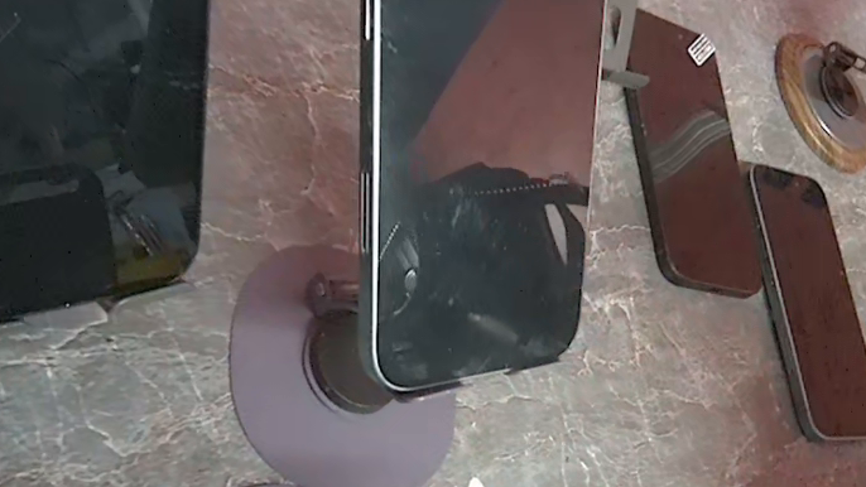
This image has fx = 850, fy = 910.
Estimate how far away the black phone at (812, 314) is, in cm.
44.6
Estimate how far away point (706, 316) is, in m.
0.417
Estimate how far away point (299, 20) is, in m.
0.326
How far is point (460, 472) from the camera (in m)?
0.303
